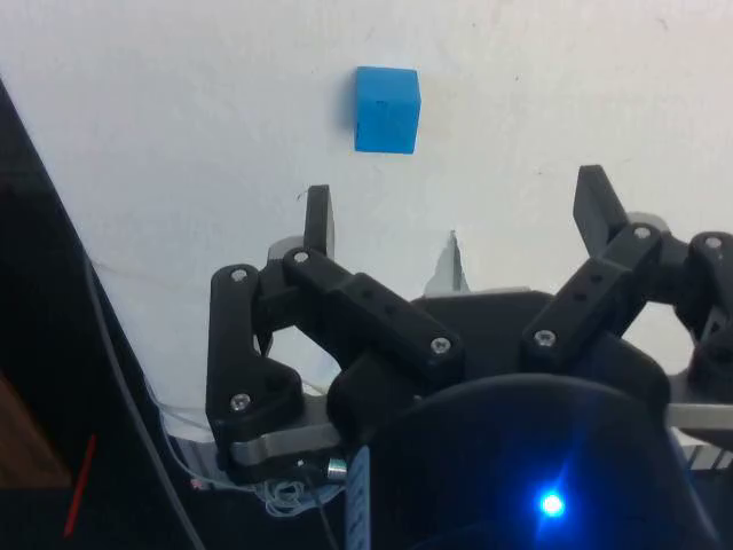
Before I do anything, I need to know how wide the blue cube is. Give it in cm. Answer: 5.1 centimeters
